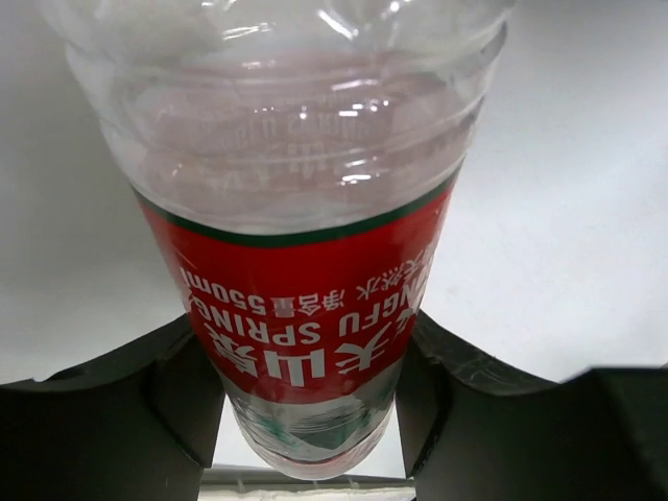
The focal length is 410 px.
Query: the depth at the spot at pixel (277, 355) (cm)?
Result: 8.7 cm
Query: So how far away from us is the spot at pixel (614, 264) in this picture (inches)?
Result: 14.0 in
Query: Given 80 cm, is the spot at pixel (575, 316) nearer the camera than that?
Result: Yes
